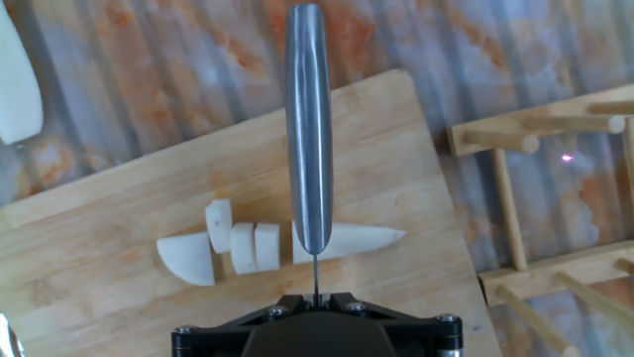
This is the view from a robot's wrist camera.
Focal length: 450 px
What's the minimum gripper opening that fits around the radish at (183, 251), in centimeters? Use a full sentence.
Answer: The radish at (183, 251) measures 3.2 cm across.
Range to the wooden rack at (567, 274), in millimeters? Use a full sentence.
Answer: The wooden rack at (567, 274) is at a depth of 324 mm.
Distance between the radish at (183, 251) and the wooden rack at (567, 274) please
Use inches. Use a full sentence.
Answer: The radish at (183, 251) and the wooden rack at (567, 274) sit about 10.8 in from each other.
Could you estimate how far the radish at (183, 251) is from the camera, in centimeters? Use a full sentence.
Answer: The range from the camera to the radish at (183, 251) is 31.6 cm.
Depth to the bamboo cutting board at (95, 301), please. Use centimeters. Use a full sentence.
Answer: The depth of the bamboo cutting board at (95, 301) is 33.2 cm.
